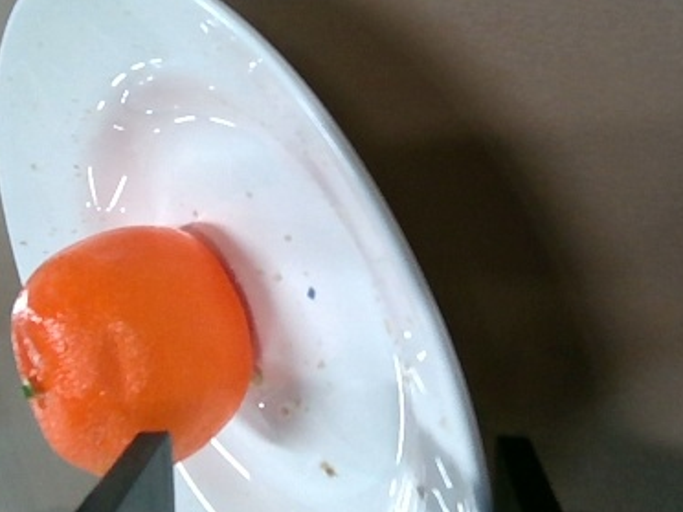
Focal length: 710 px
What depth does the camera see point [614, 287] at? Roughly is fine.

5 inches

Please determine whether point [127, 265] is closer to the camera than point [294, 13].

no

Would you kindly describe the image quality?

Somewhat soft and grainy, with bright glare spots

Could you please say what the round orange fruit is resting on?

A white plate

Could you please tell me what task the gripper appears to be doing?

Picking up or placing an orange fruit

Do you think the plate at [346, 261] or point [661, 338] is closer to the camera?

point [661, 338]

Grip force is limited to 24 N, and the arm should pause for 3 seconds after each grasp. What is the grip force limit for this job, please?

24 N

